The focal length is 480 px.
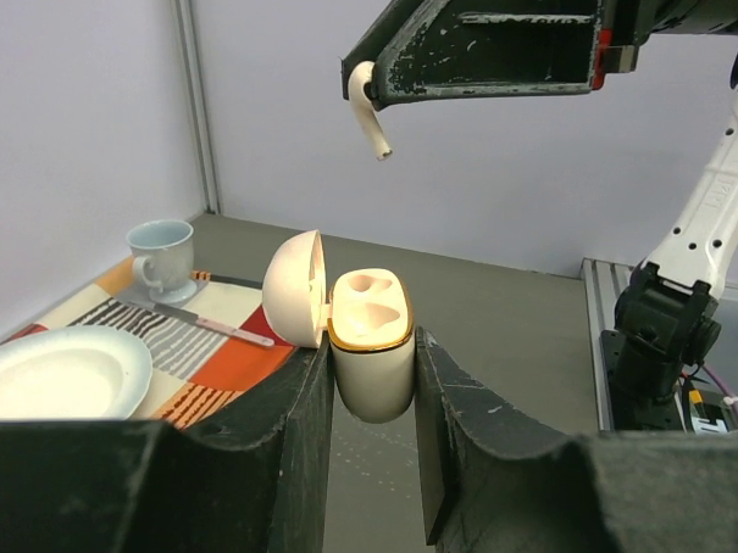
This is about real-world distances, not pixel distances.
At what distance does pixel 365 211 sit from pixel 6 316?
1.872ft

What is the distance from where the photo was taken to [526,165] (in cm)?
76.3

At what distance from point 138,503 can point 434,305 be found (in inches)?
26.08

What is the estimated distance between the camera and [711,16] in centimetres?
21.4

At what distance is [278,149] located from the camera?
0.89 meters

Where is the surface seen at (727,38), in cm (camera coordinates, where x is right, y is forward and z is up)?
(46.1, 60.6, 30.6)

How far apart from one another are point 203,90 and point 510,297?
2.159 ft

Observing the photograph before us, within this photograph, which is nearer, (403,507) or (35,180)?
(403,507)

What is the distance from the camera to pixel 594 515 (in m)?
0.03

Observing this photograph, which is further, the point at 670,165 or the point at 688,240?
the point at 670,165

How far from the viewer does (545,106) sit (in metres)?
0.71

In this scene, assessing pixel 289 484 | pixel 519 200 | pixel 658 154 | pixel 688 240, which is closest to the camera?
pixel 289 484

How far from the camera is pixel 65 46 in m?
0.64

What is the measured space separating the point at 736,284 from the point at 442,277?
18.15 inches

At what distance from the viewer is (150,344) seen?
58.6cm

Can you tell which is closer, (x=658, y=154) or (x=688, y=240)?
(x=688, y=240)

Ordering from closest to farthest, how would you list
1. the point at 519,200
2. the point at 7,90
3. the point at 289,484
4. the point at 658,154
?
the point at 289,484, the point at 7,90, the point at 658,154, the point at 519,200

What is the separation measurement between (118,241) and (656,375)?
790mm

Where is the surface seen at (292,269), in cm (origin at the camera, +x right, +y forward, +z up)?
(-1.9, 12.1, 0.2)

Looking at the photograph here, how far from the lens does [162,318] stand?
63.1 cm

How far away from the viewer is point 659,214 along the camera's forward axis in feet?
2.42

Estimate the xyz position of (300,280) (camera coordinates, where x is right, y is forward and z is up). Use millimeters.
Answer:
(-17, 119, -1)

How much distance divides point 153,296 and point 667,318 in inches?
24.36
